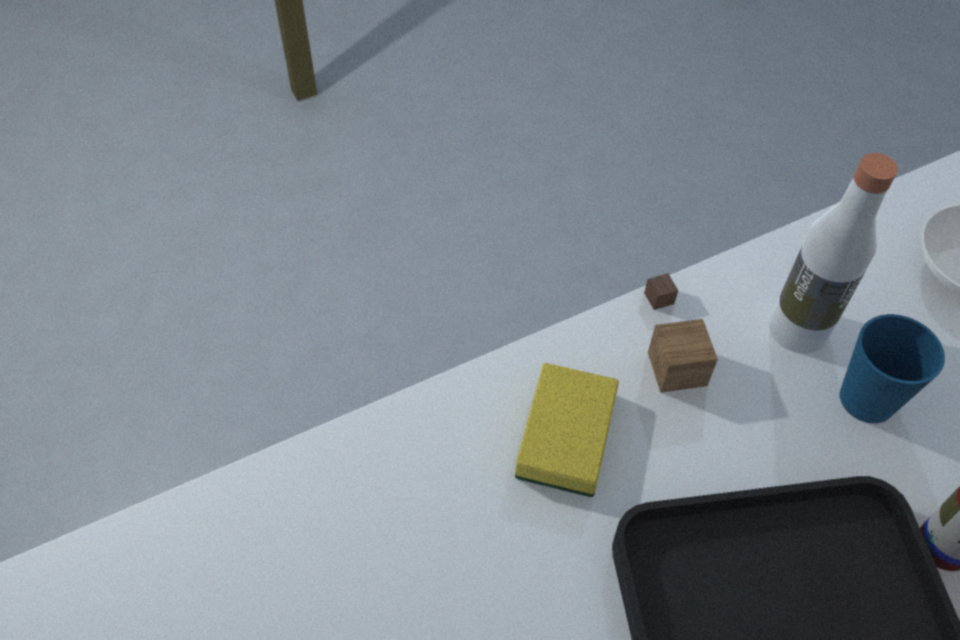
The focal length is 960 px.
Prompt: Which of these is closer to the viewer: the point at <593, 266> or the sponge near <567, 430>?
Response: the sponge near <567, 430>

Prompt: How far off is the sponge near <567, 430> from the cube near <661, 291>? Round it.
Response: 19 centimeters

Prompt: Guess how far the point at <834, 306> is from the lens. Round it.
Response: 89 centimeters

